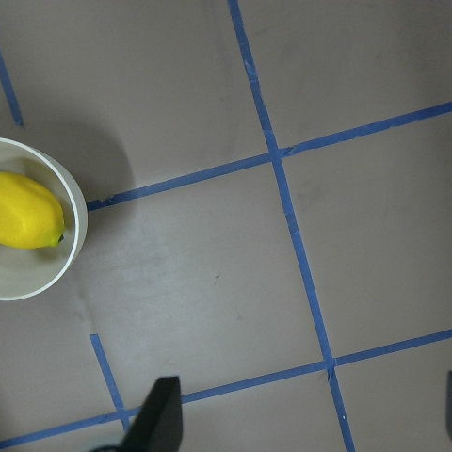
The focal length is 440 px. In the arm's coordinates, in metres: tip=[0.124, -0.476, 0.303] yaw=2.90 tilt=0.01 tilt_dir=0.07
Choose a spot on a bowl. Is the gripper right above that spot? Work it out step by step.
Bowl: at (9, 273)
Where the gripper would land: (294, 246)
Error right in the picture ≈ -0.292 m
Error up in the picture ≈ -0.016 m
Picture right, in the arm's axes = (cos(yaw), sin(yaw)) = (cos(2.90), sin(2.90)) = (-0.971, 0.239)
Picture up, in the arm's axes = (-sin(yaw), cos(yaw)) = (-0.239, -0.971)
Move = error right × picture right + error up × picture up = -0.292 × (-0.971, 0.239) + (-0.016) × (-0.239, -0.971) = (0.287, -0.054) m
Target = tip + move = (0.124, -0.476) + (0.287, -0.054) = (0.411, -0.530) m
Distance to move = √(0.287² + (-0.054)²) = 0.292 m
Lined up (within 0.02 m)? 0.292 ≥ 0.02, so no
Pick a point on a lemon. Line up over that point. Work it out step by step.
Lemon: at (18, 212)
Where the gripper would land: (294, 246)
Error right in the picture ≈ -0.259 m
Error up in the picture ≈ 0.048 m
Picture right, in the arm's axes = (cos(yaw), sin(yaw)) = (cos(2.90), sin(2.90)) = (-0.971, 0.239)
Picture up, in the arm's axes = (-sin(yaw), cos(yaw)) = (-0.239, -0.971)
Move = error right × picture right + error up × picture up = -0.259 × (-0.971, 0.239) + 0.048 × (-0.239, -0.971) = (0.240, -0.109) m
Target = tip + move = (0.124, -0.476) + (0.240, -0.109) = (0.364, -0.585) m
Distance to move = √(0.240² + (-0.109)²) = 0.264 m
Lined up to begin with (within 0.02 m)? 0.264 ≥ 0.02, so no
